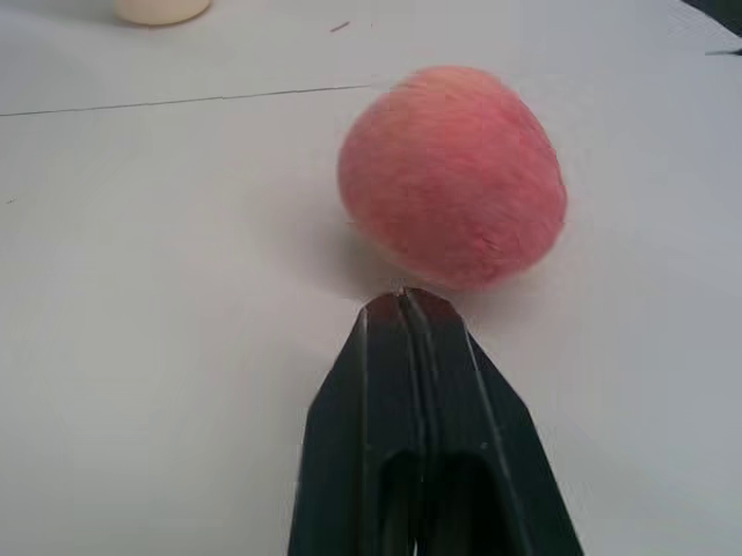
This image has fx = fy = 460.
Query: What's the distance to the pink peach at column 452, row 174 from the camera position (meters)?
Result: Roughly 0.114 meters from the viewpoint.
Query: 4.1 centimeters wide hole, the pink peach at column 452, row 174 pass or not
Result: no
